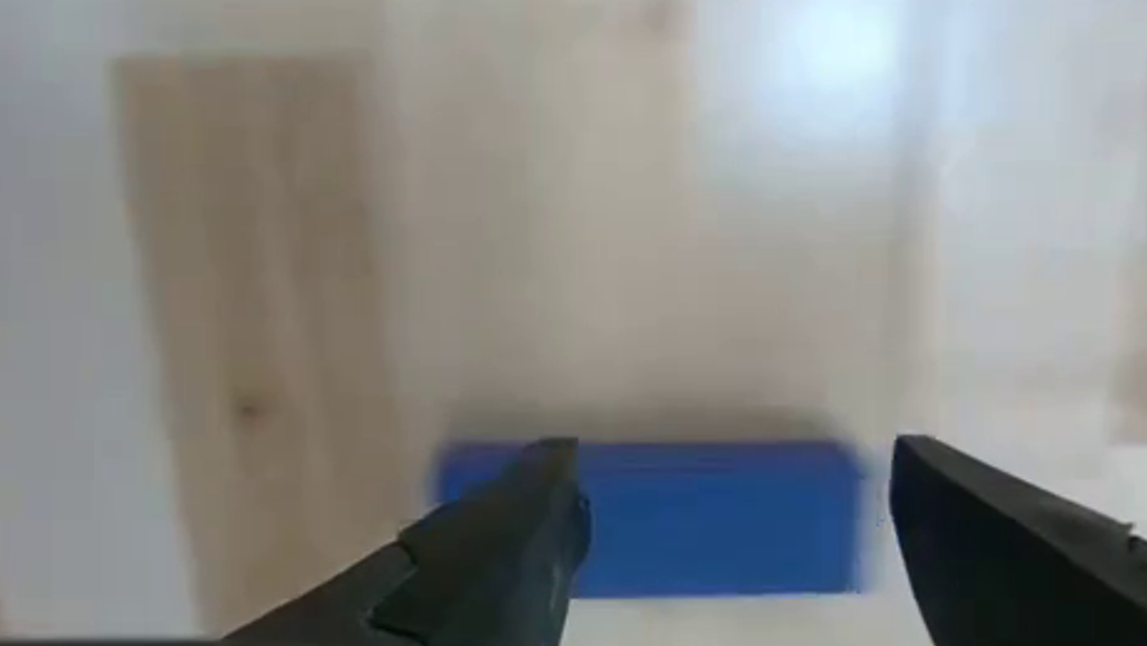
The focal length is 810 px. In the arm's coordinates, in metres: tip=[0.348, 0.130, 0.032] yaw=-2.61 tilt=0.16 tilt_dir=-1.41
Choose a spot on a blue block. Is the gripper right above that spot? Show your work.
Blue block: pixel (721, 515)
Where the gripper would land: (719, 388)
Offset right in the picture ≈ 0.000 m
Offset up in the picture ≈ -0.020 m
Picture right, in the arm's axes = (cos(yaw), sin(yaw)) = (cos(-2.61), sin(-2.61)) = (-0.862, -0.507)
Picture up, in the arm's axes = (-sin(yaw), cos(yaw)) = (0.507, -0.862)
Move = offset right · picture right + offset up · picture up = 0.000 · (-0.862, -0.507) + (-0.020) · (0.507, -0.862) = (-0.010, 0.017) m
Target = tip + move = (0.348, 0.130) + (-0.010, 0.017) = (0.338, 0.147) m
Length of the move = √((-0.010)² + 0.017²) = 0.01972 m
Lined up (within 0.02 m)? 0.01972 < 0.02, so yes
